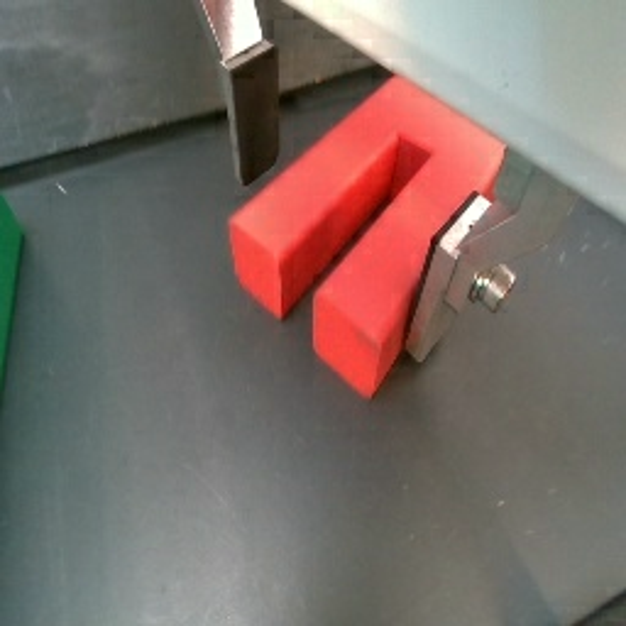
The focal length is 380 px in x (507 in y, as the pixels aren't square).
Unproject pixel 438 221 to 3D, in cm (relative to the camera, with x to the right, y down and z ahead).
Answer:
(4.6, -2.4, 13.2)

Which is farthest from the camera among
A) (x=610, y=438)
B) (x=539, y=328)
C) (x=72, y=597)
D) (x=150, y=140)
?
(x=150, y=140)

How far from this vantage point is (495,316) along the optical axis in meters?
0.145

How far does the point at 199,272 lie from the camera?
154 mm

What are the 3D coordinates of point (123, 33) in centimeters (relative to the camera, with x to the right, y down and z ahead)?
(-8.8, -10.3, 18.3)

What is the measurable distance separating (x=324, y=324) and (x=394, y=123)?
8.2 centimetres

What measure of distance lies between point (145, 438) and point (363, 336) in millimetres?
72

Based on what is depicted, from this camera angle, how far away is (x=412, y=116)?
16.6cm

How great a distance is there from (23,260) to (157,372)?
0.078 meters

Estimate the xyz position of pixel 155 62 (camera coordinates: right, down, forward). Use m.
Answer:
(-0.075, -0.094, 0.189)

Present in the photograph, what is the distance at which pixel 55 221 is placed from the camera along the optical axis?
0.555 feet

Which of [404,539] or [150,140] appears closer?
[404,539]

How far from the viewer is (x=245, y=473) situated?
0.114 meters

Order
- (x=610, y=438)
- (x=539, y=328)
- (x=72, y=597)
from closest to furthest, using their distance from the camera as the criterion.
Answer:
1. (x=72, y=597)
2. (x=610, y=438)
3. (x=539, y=328)

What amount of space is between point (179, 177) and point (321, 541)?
0.142 metres

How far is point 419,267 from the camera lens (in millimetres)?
122

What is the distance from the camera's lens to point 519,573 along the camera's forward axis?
0.101 meters

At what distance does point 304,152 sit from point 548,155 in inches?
5.78

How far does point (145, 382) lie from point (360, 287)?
0.076 metres

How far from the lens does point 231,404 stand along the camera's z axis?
125mm

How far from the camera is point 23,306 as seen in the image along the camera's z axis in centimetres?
14.5

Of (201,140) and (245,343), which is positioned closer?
(245,343)

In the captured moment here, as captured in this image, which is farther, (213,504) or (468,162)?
(468,162)
